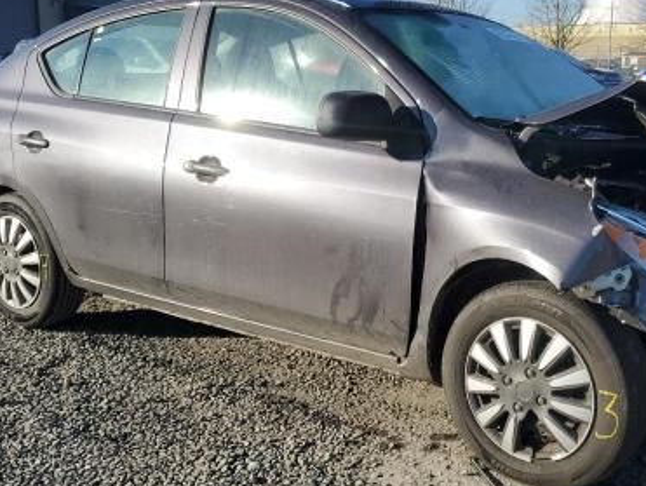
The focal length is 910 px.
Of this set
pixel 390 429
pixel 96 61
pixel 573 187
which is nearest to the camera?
pixel 573 187

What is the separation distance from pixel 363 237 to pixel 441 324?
1.52ft

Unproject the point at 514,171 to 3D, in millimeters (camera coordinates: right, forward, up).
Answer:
(711, 3340, 266)

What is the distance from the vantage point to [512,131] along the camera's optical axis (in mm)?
3488

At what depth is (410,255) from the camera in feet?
11.5

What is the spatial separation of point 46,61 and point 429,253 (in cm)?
267

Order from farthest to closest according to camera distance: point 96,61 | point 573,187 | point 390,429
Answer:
point 96,61 → point 390,429 → point 573,187

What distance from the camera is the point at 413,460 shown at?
3.58 m

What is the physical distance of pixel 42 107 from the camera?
16.2ft

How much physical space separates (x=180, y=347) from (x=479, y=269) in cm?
206

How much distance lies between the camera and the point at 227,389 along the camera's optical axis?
4.32 m

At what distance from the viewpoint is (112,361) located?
4713mm

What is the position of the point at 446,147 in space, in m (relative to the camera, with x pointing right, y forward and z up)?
(0.48, 3.50, 0.37)

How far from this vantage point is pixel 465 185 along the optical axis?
340 cm

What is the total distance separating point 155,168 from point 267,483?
1.61m

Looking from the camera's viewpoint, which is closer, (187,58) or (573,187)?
(573,187)

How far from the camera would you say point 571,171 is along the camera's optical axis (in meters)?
3.46

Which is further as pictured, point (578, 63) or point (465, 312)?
point (578, 63)

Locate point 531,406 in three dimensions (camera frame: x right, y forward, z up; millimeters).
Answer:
(760, 3259, -597)

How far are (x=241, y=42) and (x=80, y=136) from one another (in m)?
1.02

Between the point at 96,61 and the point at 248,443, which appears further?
the point at 96,61

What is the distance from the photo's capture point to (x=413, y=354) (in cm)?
359

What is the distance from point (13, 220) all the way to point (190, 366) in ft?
4.36
